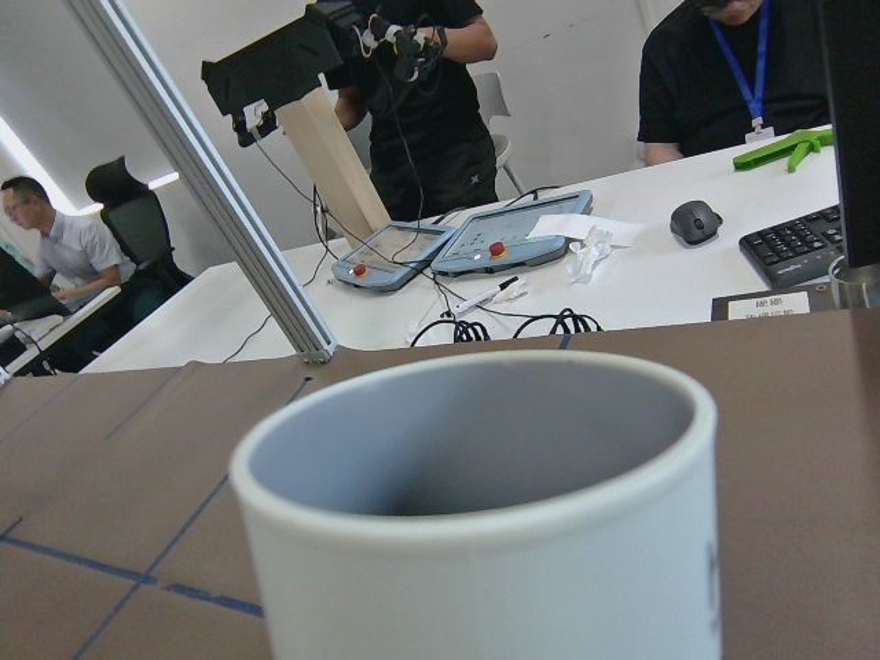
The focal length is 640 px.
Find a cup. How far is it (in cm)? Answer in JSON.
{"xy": [426, 542], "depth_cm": 7.7}
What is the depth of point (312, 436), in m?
0.126
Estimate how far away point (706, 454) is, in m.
0.101
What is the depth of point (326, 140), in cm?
151.4
